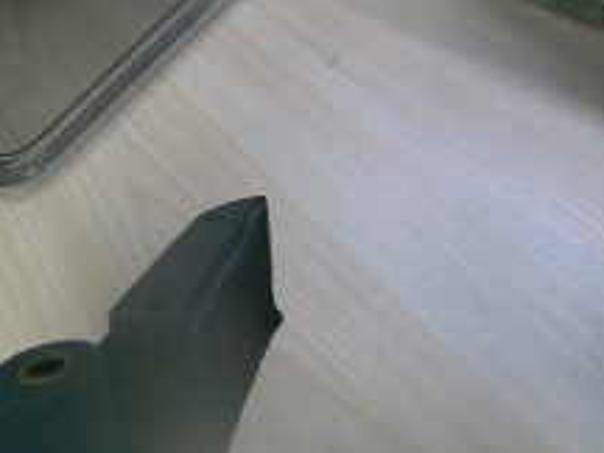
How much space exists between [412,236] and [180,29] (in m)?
0.15

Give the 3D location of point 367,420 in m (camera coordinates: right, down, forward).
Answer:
(0.016, 0.045, 0.142)

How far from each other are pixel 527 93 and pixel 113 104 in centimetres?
16.8

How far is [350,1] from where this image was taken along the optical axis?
215 mm

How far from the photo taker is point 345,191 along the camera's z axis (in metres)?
0.18

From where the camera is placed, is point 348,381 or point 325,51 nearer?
point 348,381

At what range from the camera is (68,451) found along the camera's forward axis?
0.06m

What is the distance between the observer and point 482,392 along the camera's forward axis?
0.13 meters

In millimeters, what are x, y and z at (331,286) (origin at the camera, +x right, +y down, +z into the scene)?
(8, 16, 164)

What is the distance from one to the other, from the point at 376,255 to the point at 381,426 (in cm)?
4.4

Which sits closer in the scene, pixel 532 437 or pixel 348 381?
pixel 532 437

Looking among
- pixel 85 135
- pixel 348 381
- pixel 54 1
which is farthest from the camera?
pixel 54 1

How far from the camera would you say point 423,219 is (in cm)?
15.8

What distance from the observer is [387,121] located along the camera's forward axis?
0.18m

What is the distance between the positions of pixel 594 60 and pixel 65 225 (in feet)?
0.61

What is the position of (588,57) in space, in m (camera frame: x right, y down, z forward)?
(0.079, -0.047, 0.154)

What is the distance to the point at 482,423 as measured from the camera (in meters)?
0.13

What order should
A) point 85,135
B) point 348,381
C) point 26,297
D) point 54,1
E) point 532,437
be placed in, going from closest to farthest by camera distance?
1. point 532,437
2. point 348,381
3. point 26,297
4. point 85,135
5. point 54,1

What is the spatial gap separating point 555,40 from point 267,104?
0.320 feet

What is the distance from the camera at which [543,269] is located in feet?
0.44

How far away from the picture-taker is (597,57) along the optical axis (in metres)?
0.15

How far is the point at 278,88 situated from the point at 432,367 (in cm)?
11.5
